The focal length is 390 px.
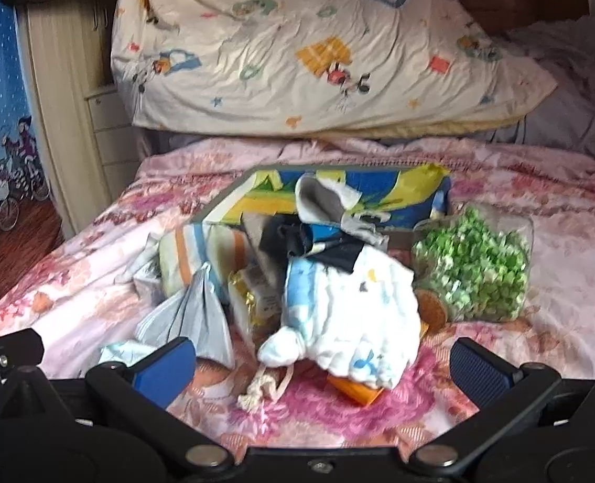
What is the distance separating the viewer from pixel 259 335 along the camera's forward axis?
13.43 inches

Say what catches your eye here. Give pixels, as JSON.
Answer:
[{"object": "black scrap", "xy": [283, 240]}, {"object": "grey mask", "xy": [194, 318]}, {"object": "striped cloth", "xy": [202, 258]}]

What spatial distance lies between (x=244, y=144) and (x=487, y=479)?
83.2 centimetres

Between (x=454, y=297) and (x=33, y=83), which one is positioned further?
(x=33, y=83)

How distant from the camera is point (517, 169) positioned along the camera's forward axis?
706mm

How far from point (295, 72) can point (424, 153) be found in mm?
372

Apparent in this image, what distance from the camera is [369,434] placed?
27.1cm

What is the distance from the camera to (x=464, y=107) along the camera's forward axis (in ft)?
2.61

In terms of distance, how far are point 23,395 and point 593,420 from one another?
4.89 inches

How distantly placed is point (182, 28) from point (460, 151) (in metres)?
0.88

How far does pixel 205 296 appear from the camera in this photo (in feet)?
1.12

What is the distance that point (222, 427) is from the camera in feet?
0.90

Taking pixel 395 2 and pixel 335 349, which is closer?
pixel 335 349

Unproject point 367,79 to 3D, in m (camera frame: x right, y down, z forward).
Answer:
(0.154, -0.378, 0.840)

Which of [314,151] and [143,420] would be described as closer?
[143,420]

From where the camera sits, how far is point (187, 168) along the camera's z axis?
0.81m

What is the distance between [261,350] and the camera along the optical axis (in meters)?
0.28

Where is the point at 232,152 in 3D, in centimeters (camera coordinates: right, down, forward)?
(-14.0, -19.1, 81.6)
